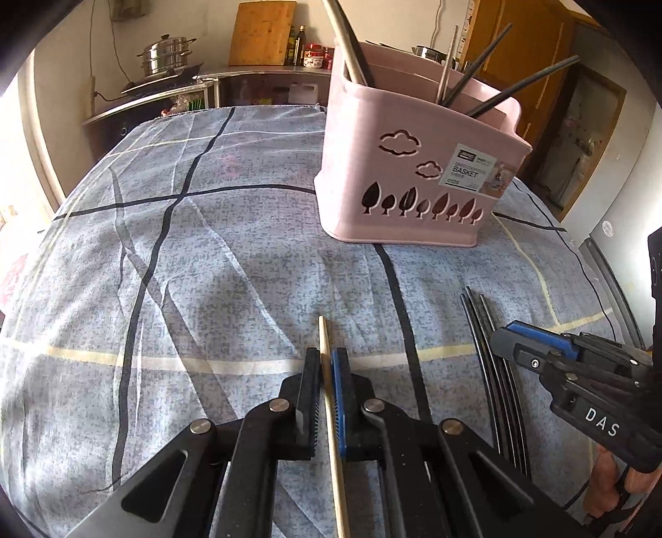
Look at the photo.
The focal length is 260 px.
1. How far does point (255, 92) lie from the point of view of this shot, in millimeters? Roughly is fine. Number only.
1021
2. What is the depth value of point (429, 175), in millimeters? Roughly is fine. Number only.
146
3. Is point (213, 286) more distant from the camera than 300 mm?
No.
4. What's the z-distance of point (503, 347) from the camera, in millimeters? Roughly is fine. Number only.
129
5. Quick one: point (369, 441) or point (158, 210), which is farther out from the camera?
point (158, 210)
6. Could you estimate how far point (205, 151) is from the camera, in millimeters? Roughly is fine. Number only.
243
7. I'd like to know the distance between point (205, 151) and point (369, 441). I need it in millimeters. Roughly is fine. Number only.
316
